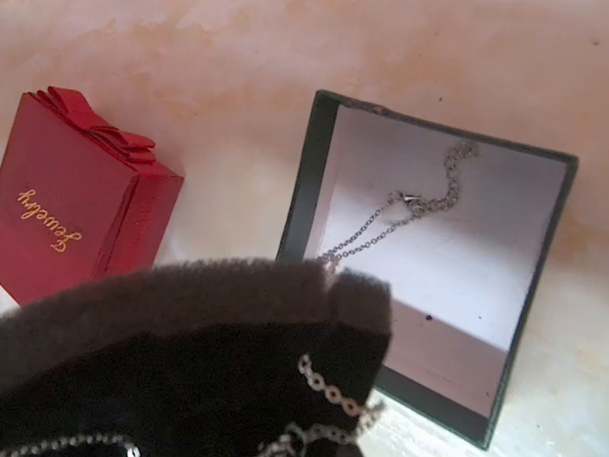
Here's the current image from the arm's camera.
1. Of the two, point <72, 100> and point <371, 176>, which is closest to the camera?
point <371, 176>
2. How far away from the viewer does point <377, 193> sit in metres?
0.197
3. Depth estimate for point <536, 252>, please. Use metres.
0.174
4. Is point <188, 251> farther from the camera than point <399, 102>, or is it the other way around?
point <188, 251>
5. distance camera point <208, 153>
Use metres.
0.230
